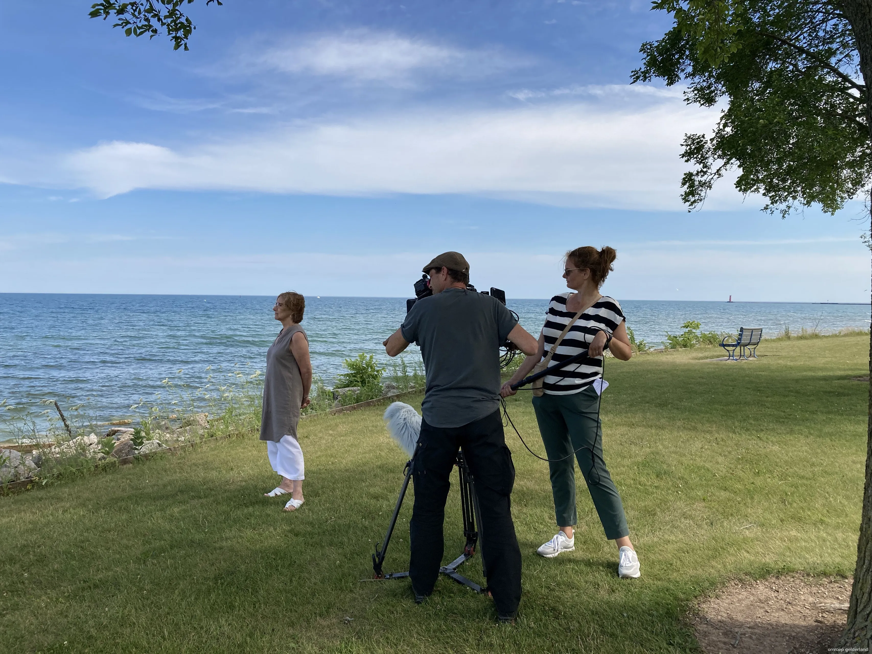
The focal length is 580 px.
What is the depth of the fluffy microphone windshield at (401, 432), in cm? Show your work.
Opposite edges: (393, 402), (410, 458)
Real size: about 41.6 cm
Apparent size = sqrt((410 - 393)^2 + (458 - 402)^2) = 59 px
Distance = focal length * real size / apparent size = 580 * 41.6 / 59 = 408.9 cm
